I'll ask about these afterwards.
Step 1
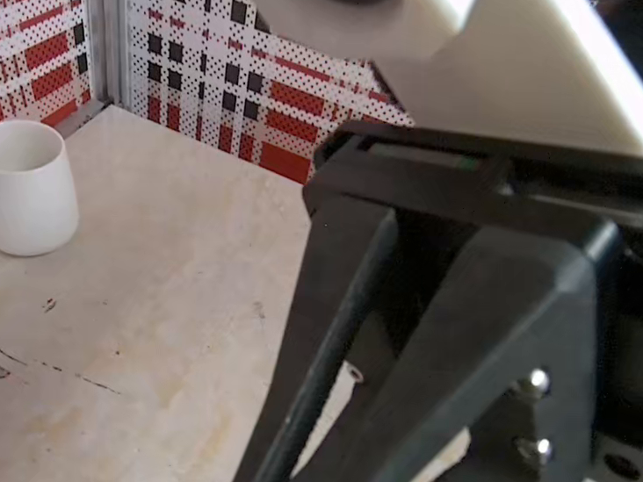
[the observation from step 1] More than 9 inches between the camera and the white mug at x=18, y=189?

Yes.

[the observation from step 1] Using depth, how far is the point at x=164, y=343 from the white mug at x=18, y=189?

7.0 inches.

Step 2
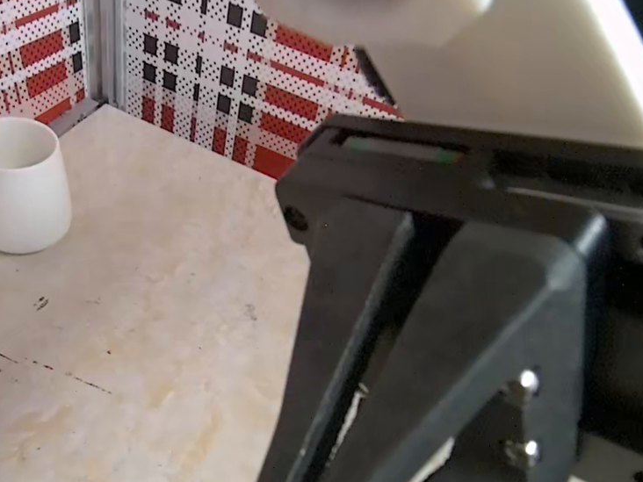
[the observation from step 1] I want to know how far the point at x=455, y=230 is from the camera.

5.0 inches.

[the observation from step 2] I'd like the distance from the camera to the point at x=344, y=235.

4.9 inches.

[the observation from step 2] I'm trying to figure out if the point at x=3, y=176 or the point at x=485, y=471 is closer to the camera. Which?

The point at x=485, y=471.

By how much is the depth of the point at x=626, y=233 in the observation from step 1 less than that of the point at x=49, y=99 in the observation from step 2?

24.0 inches.

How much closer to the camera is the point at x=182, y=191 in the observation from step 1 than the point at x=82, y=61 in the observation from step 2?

4.1 inches.

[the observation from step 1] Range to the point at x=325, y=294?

5.1 inches.

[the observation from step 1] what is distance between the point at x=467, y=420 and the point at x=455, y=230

1.4 inches.

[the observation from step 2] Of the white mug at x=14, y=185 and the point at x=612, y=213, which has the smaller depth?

The point at x=612, y=213.

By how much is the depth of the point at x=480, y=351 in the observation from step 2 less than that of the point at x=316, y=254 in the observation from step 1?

1.4 inches.

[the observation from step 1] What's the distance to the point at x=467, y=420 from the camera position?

4.3 inches.

